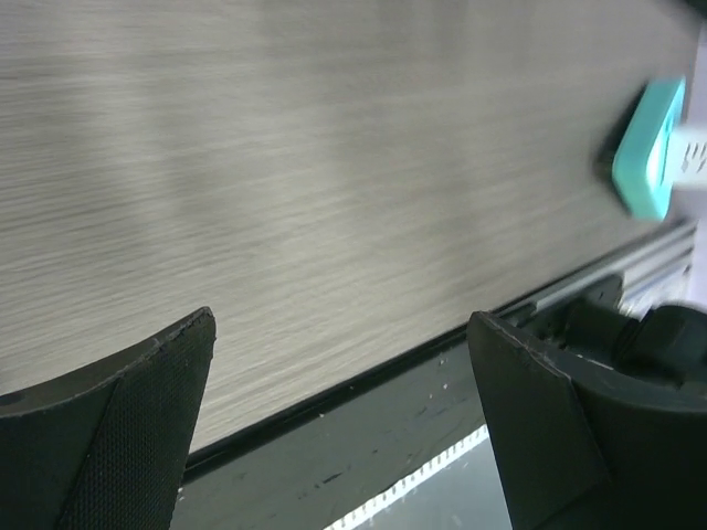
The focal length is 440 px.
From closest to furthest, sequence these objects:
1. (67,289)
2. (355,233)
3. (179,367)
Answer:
(179,367), (67,289), (355,233)

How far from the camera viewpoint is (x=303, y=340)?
11.97 inches

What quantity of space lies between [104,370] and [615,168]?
47.2 centimetres

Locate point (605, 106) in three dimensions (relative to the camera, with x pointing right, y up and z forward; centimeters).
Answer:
(25.7, 16.4, 43.8)

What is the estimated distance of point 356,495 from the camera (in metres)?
0.36

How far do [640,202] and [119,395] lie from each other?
543 mm

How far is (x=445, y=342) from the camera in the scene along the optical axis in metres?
0.39

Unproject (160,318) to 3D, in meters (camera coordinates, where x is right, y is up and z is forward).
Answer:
(-0.111, -0.029, 0.248)

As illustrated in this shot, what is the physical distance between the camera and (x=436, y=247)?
354 mm

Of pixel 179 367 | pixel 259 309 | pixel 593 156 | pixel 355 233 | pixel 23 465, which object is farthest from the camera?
pixel 593 156

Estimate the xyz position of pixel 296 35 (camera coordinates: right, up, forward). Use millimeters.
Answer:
(-34, 137, 255)

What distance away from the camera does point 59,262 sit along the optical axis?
0.21 metres

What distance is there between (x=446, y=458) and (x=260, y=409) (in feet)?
0.71

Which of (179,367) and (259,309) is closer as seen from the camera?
(179,367)

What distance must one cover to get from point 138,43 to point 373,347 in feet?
0.81

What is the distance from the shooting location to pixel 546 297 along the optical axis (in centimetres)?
45.1

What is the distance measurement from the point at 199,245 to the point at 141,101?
0.08m

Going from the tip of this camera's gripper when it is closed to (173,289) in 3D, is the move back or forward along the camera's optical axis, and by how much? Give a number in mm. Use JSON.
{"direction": "forward", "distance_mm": 100}

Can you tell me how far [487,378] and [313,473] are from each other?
0.25 meters

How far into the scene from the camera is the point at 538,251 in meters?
0.43

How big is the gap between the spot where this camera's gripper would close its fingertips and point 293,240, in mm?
143

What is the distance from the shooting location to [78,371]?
0.09m

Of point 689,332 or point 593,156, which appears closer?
point 689,332

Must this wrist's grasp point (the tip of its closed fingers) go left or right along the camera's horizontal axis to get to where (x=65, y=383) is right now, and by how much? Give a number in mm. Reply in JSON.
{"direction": "left", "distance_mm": 54}

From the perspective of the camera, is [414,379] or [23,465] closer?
[23,465]

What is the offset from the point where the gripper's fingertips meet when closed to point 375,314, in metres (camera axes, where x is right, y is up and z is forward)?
(0.019, -0.018, 0.185)

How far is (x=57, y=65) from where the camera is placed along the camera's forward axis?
0.20m
